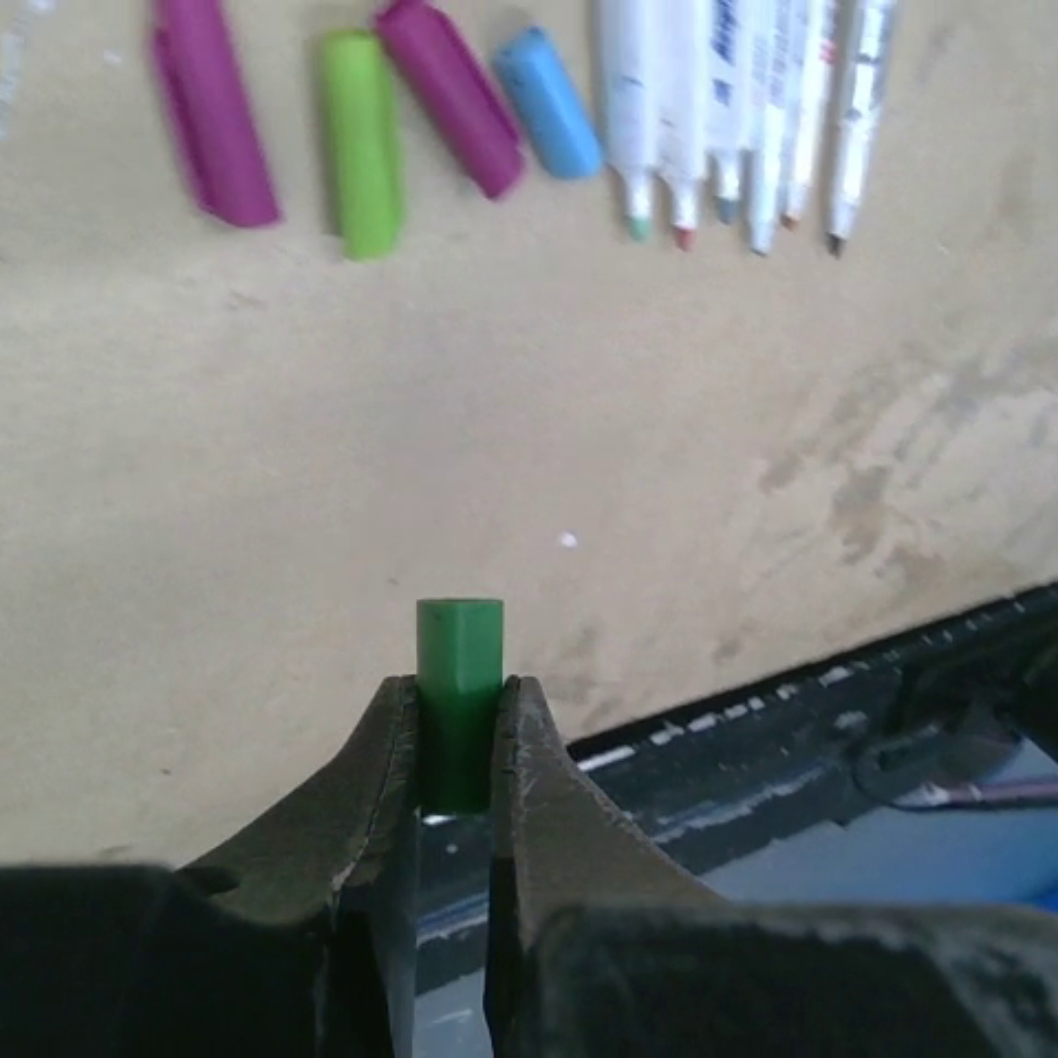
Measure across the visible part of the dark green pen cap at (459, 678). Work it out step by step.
True span ~ 2.9 cm
Edges: (459, 598), (459, 814)
Apparent span = 814 - 598 = 216 px
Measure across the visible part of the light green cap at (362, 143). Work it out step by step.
True span ~ 1.4 cm
Edges: (326, 147), (399, 140)
Apparent span = sqrt((399 - 326)**2 + (147 - 140)**2) = 73 px
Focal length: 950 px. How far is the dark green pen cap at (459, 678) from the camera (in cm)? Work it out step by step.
Depth = focal length * true span / apparent span = 950 * 2.9 / 216 = 12.8 cm
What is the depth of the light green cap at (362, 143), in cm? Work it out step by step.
Depth = focal length * true span / apparent span = 950 * 1.4 / 73 = 18.2 cm
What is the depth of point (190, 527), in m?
0.226
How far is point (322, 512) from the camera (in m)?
0.241
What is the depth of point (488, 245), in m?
0.218
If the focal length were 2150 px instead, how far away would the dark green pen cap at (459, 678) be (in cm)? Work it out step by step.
Depth = focal length * true span / apparent span = 2150 * 2.9 / 216 = 28.9 cm
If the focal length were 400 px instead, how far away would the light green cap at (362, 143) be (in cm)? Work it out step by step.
Depth = focal length * true span / apparent span = 400 * 1.4 / 73 = 7.7 cm
